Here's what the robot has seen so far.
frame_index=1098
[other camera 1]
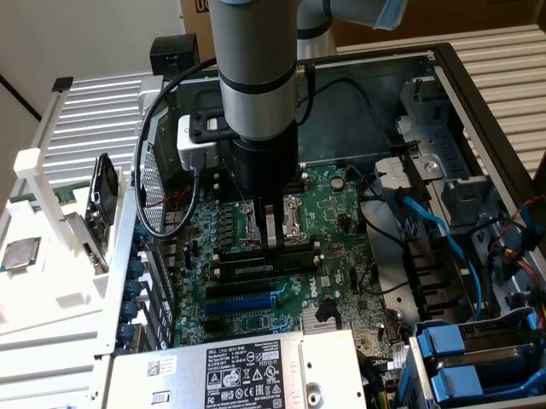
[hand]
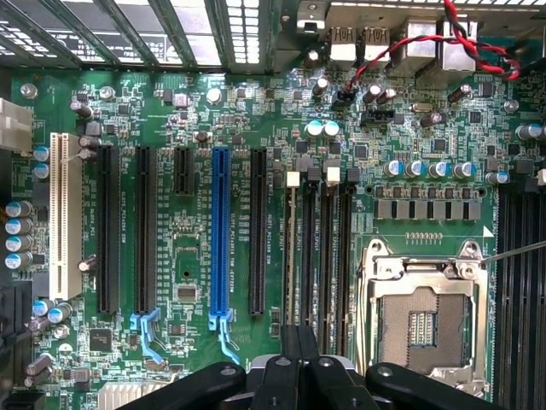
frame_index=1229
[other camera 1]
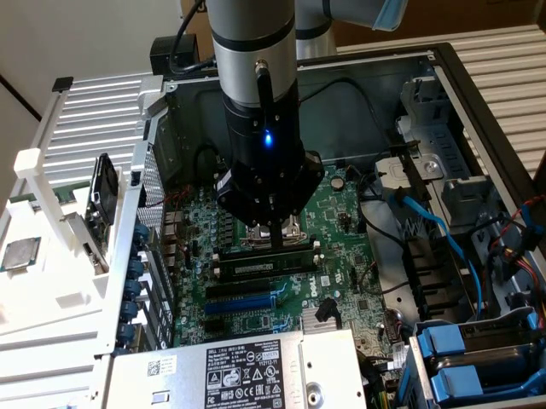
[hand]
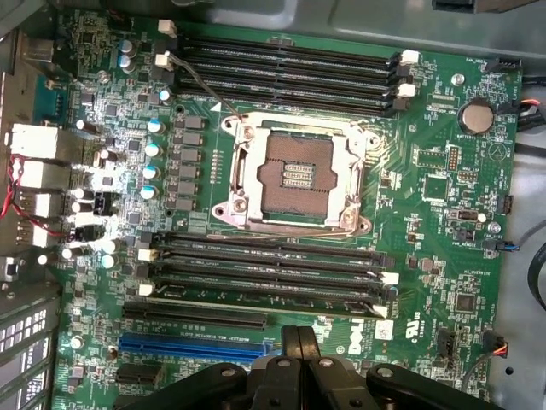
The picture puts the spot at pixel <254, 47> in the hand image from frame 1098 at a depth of 15.6 cm.
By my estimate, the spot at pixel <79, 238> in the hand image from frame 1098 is 18.0 cm from the camera.
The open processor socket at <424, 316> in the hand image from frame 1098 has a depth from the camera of 19.2 cm.
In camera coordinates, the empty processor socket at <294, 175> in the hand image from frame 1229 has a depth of 21.7 cm.
